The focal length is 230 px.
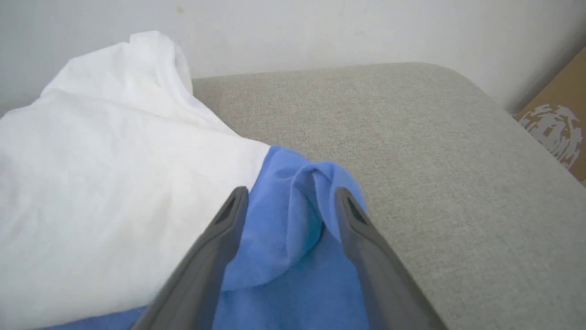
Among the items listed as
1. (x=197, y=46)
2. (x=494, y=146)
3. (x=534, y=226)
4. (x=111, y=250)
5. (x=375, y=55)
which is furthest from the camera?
(x=375, y=55)

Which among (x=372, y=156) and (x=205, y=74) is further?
(x=205, y=74)

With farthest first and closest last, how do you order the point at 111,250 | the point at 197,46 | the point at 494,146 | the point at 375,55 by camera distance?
the point at 375,55 → the point at 197,46 → the point at 494,146 → the point at 111,250

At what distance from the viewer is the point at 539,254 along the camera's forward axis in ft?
0.576

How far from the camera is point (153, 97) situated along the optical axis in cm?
22.9

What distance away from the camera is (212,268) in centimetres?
6.9

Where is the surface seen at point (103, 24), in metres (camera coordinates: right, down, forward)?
(-0.294, -0.219, 0.338)

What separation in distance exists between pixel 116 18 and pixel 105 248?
0.365 meters

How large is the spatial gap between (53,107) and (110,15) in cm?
22.5

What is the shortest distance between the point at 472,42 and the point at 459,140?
38.8 cm

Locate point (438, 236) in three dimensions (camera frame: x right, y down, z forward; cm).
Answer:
(12.2, 5.9, 18.5)

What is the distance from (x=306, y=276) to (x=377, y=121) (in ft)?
0.685

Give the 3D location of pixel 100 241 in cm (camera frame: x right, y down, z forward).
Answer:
(-13.9, 5.5, 15.9)

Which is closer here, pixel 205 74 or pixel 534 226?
pixel 534 226

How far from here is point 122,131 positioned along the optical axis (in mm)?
204

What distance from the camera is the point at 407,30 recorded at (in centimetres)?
44.2

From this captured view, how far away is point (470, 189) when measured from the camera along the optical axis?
22.0 cm

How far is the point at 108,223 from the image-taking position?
0.166 meters

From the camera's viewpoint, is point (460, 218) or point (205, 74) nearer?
point (460, 218)

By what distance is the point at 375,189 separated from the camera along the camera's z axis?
0.214 meters

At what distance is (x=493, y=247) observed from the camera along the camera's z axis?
0.180 meters

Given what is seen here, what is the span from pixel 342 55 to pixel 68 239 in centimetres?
49.1

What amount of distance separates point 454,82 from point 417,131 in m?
0.187
